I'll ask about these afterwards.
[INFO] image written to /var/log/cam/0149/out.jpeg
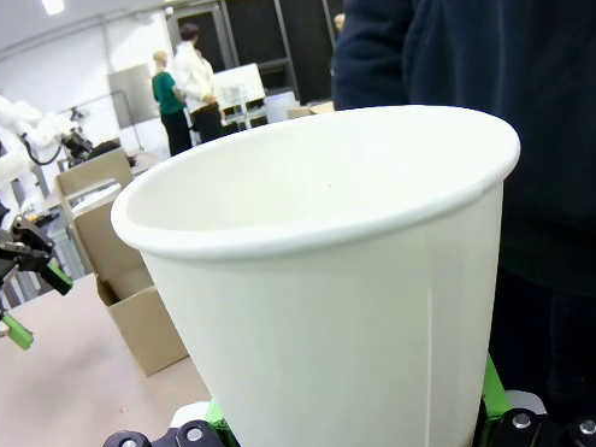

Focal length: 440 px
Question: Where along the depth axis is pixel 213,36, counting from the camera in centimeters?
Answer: It's roughly 568 centimetres from the lens.

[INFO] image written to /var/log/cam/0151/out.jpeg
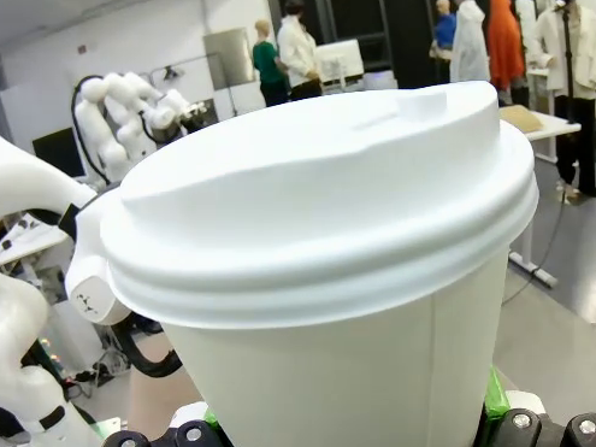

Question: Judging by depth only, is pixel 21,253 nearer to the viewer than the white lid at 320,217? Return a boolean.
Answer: False

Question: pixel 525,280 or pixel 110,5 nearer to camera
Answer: pixel 525,280

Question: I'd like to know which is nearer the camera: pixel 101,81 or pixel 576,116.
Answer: Pixel 101,81 is in front.

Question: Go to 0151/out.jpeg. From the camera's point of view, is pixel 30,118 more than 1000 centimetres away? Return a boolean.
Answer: False

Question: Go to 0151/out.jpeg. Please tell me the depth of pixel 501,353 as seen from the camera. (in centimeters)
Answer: The depth is 172 centimetres.

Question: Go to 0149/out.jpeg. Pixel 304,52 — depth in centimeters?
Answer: Its depth is about 620 centimetres.

